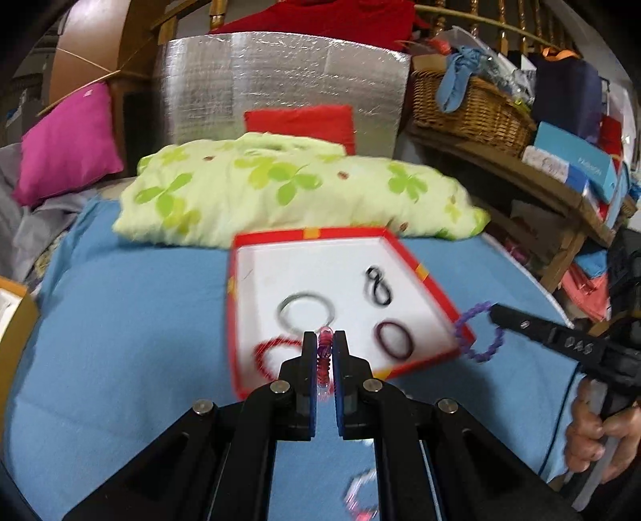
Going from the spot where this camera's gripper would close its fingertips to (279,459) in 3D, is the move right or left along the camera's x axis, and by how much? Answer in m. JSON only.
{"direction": "left", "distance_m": 0.033}

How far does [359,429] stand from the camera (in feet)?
0.21

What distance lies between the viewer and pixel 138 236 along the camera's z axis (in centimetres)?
32.8

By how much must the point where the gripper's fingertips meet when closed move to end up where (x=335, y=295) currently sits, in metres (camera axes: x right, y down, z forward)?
(0.020, -0.008, 0.186)

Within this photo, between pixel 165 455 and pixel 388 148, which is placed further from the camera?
pixel 388 148

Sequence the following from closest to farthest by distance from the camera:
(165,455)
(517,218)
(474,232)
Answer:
(165,455)
(474,232)
(517,218)

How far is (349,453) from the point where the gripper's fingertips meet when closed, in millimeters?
125

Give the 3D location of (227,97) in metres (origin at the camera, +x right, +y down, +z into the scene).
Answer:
(-0.351, -0.669, 0.700)

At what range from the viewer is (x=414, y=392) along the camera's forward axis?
0.707ft

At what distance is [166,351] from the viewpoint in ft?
0.73

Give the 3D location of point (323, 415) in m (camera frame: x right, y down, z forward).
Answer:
(0.003, 0.126, 0.195)

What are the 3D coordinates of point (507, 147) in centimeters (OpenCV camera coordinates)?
(58.4, -39.9, 52.1)

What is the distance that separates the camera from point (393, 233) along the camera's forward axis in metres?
0.45

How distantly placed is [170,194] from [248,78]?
2.249 feet

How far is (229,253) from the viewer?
1.245 ft

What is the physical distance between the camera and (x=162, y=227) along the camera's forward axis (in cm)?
32.7

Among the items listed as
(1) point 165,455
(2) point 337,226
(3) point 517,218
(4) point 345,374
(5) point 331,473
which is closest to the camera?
(1) point 165,455

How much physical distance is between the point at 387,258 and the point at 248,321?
0.25 metres

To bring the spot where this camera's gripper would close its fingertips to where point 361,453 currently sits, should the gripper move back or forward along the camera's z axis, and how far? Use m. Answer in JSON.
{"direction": "forward", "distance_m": 0.037}

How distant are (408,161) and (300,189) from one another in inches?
34.38

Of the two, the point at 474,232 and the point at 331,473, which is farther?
the point at 474,232

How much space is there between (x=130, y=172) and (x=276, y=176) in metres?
0.70

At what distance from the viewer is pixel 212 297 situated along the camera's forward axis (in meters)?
0.30

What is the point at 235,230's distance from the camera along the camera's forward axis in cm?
36.7

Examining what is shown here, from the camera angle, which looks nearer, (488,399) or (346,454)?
(346,454)

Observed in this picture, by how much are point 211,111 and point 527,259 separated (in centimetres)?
132.1

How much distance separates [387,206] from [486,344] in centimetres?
27.9
